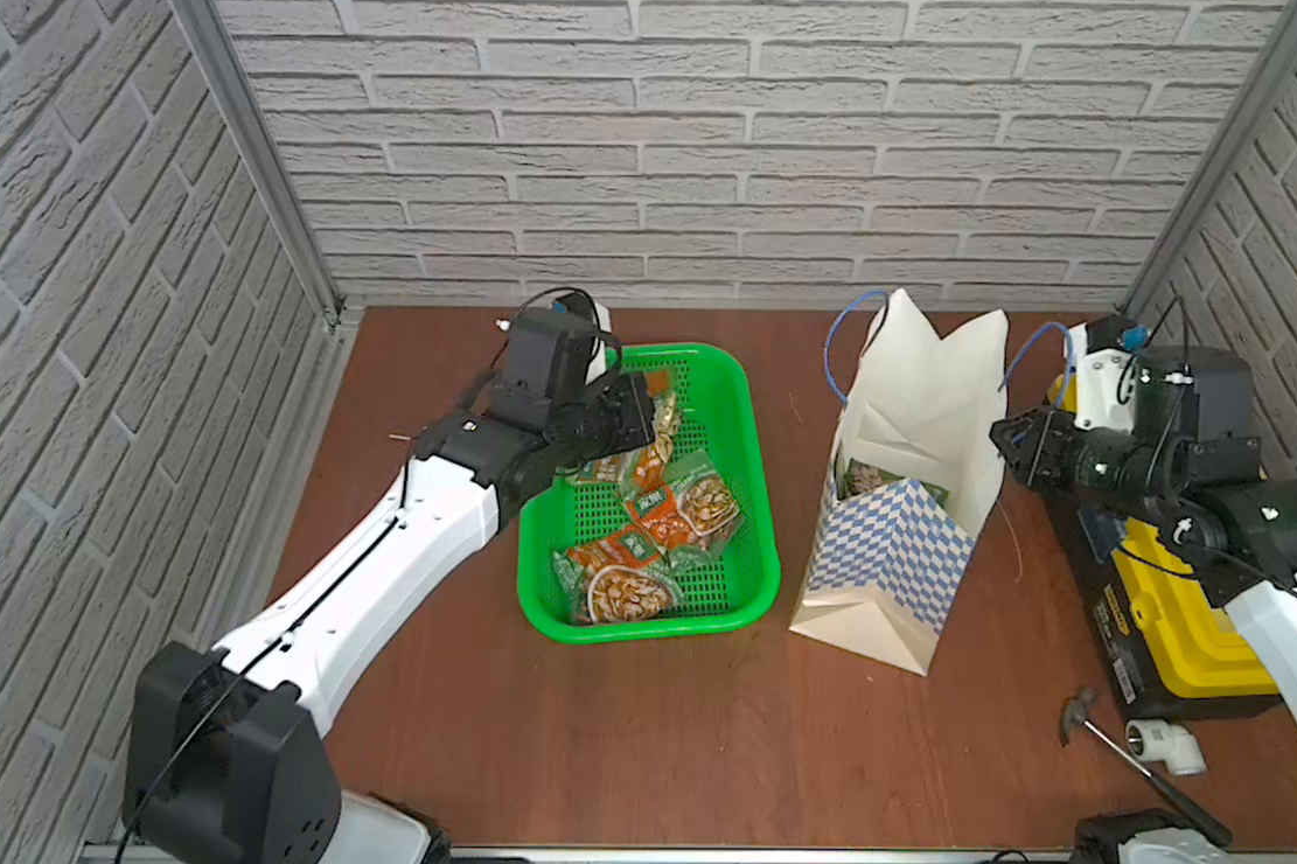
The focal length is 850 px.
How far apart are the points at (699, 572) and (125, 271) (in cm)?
65.8
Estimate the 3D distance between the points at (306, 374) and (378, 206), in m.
0.265
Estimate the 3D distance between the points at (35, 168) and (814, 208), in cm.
83.5
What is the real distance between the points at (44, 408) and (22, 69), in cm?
27.6
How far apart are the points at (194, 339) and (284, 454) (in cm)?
22.8
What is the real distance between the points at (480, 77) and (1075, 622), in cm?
91.8
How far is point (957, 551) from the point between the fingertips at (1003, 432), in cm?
12.0
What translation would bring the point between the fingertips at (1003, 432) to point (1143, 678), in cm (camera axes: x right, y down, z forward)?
15.7, 24.0, 6.0
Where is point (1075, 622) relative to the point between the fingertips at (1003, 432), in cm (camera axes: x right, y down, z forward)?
14.5, 21.8, 17.6
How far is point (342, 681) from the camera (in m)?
0.460
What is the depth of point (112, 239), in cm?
79.8
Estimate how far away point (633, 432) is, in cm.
72.6
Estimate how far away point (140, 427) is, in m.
0.844
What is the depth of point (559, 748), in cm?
84.3
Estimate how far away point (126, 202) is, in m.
0.814
